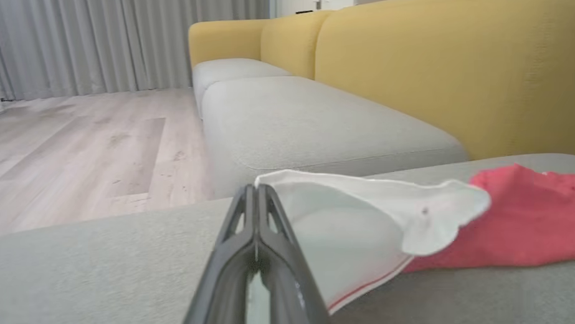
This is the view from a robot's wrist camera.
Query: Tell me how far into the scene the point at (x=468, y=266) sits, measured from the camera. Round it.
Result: Around 0.28 m
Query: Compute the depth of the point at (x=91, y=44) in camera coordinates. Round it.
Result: Around 2.97 m
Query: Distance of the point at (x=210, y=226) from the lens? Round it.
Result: Around 0.34 m
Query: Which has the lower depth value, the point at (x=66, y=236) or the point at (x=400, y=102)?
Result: The point at (x=66, y=236)
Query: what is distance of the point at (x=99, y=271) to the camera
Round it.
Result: Around 0.27 m
